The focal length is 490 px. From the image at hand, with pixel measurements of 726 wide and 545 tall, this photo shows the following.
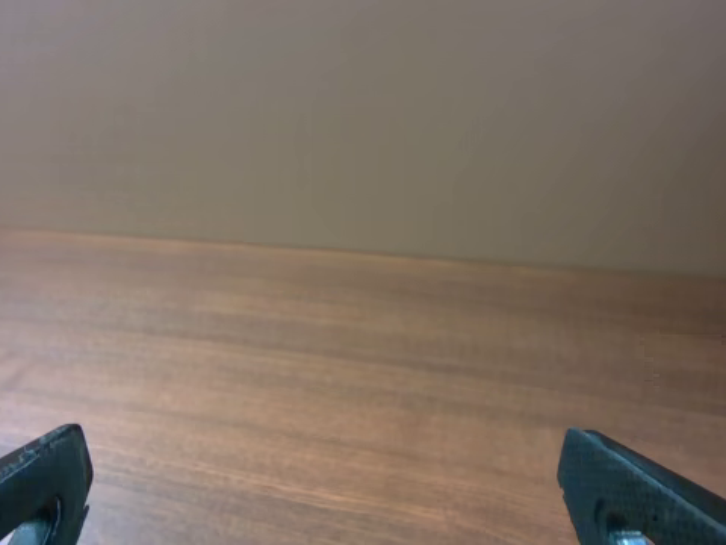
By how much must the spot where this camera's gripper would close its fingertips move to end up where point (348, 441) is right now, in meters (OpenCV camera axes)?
(-0.005, 0.085, 0.253)

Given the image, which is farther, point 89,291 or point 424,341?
point 89,291

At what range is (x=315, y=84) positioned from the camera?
550 millimetres

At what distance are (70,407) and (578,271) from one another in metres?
0.543

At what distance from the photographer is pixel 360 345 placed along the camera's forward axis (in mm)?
453

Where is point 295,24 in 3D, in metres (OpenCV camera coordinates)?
(-0.073, -0.268, 0.525)

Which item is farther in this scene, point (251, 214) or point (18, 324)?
point (251, 214)

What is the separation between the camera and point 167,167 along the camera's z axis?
62.9 centimetres

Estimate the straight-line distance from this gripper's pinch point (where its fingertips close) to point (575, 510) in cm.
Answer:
4.6

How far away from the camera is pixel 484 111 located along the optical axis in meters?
0.533

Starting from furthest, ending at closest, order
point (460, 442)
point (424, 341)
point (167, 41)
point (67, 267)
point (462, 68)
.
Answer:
1. point (67, 267)
2. point (167, 41)
3. point (462, 68)
4. point (424, 341)
5. point (460, 442)

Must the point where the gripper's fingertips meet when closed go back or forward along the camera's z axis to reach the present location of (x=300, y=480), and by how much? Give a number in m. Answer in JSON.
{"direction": "forward", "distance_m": 0.221}

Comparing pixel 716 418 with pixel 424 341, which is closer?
pixel 716 418

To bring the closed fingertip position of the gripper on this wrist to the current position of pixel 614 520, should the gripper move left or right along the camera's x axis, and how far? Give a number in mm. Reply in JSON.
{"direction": "right", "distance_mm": 47}

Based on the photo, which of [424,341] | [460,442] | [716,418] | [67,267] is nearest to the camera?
[460,442]

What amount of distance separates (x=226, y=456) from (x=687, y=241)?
0.532 metres

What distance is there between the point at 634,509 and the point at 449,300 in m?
0.458

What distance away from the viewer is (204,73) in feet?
1.855

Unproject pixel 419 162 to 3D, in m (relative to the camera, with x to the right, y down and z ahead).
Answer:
(0.065, -0.127, 0.571)

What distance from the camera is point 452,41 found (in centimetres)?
50.7

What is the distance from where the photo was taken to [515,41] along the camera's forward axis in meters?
0.499

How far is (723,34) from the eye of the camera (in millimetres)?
469

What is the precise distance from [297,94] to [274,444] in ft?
1.279

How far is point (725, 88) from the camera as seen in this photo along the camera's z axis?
489mm

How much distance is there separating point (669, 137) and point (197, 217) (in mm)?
560

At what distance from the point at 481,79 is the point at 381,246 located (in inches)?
8.81

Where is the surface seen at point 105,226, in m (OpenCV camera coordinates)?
(-0.375, -0.067, 0.691)
